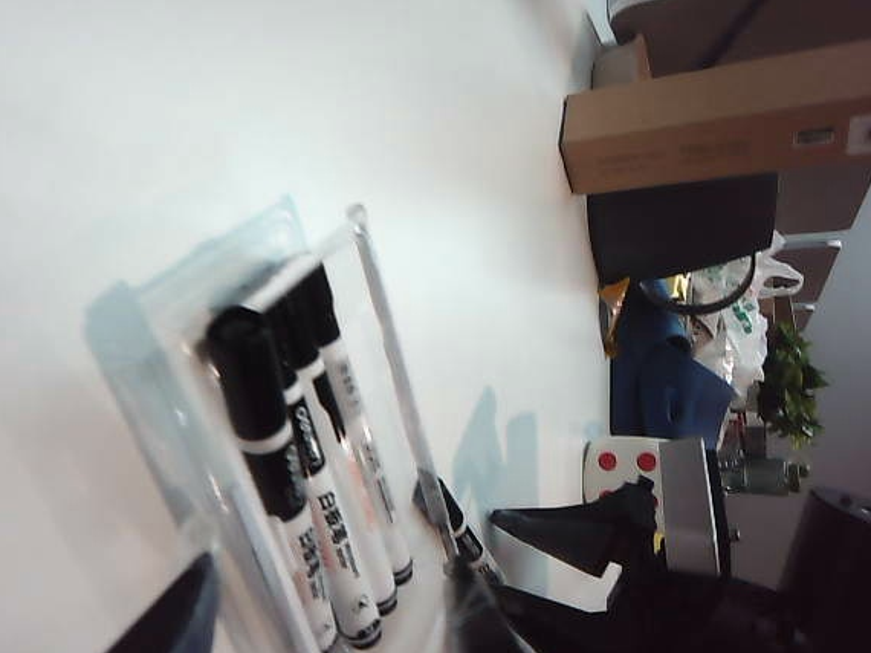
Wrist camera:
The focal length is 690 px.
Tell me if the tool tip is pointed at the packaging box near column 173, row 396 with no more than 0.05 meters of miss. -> nope
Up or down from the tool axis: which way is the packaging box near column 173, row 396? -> down
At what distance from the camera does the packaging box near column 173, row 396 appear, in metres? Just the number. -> 0.201
